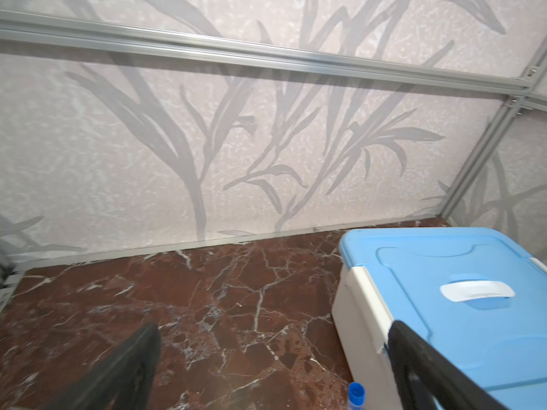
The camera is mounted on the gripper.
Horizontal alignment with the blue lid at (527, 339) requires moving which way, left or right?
right
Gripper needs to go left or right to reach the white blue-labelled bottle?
right
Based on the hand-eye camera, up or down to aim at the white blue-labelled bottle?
down
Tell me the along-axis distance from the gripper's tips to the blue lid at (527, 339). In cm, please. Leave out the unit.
11.0
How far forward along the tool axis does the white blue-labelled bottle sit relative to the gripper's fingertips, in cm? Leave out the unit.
6.4
